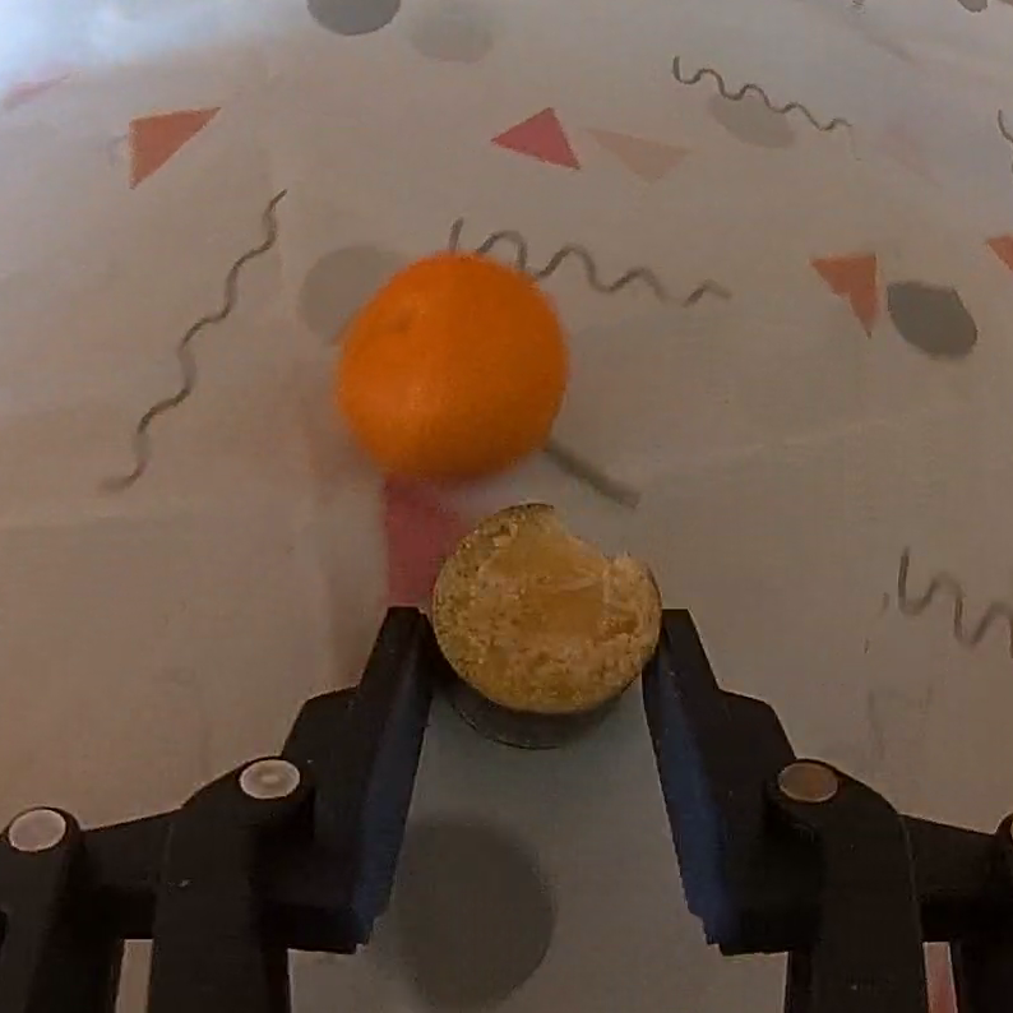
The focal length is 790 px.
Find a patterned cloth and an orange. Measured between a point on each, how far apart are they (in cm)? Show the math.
Patterned cloth: at (12, 505), depth ≈ 12.0 cm
Orange: at (451, 379), depth ≈ 12.2 cm
Gap across the image ≈ 8.6 cm
Depth gap = 12.2 - 12.0 = 0.2 cm
Straight-line distance = √(gap across the image² + depth gap²) = √(8.6² + 0.2²) = 8.6 cm
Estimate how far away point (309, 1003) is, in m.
0.088
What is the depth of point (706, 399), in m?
0.165
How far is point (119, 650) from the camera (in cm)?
11.2
